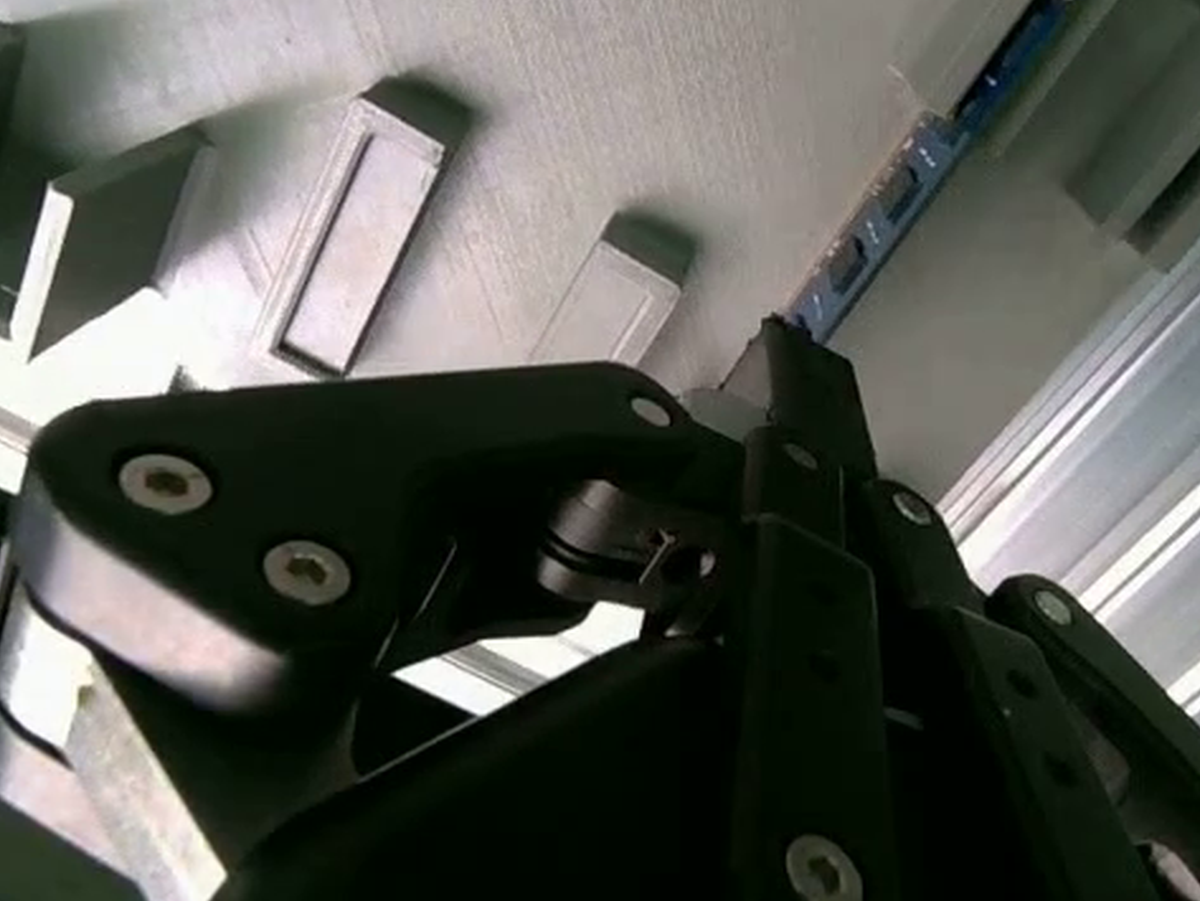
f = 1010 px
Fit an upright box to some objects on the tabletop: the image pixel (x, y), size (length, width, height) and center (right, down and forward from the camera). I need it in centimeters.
1. gray rectangular block: [102, 229], [3.3, 0.9, 3.6], [-8.3, -3.7, 18.1] cm

